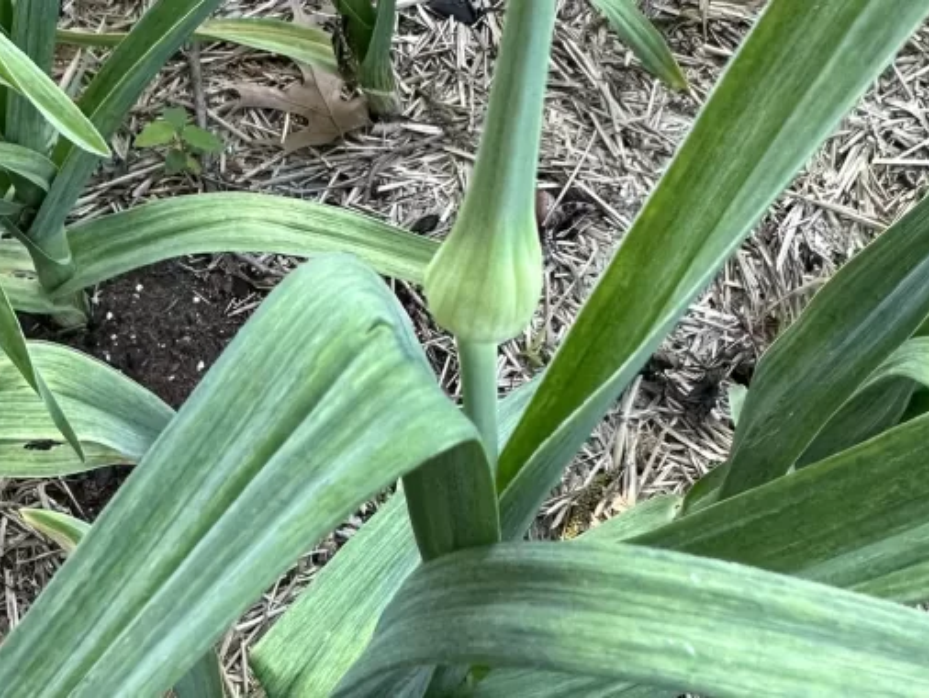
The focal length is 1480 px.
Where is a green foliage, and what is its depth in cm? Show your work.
Location: (179, 142)
Endpoints: (145, 127), (215, 153)
Apparent size = √((215 − 145)² + (153 − 127)²) = 75 px
Physical size ≈ 4.9 cm
Distance = focal length × physical size / apparent size = 1480 × 4.9 / 75 = 96.7 cm
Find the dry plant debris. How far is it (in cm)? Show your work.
Location: (311, 107)
Endpoints: (237, 90), (369, 120)
Apparent size = √((369 − 237)² + (120 − 90)²) = 135 px
Physical size ≈ 9.5 cm
Distance = focal length × physical size / apparent size = 1480 × 9.5 / 135 = 104.1 cm
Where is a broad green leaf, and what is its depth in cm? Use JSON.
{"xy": [893, 291], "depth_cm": 64.1}
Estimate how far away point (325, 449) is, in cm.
47.7
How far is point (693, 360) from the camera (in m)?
1.005
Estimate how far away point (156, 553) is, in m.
0.479
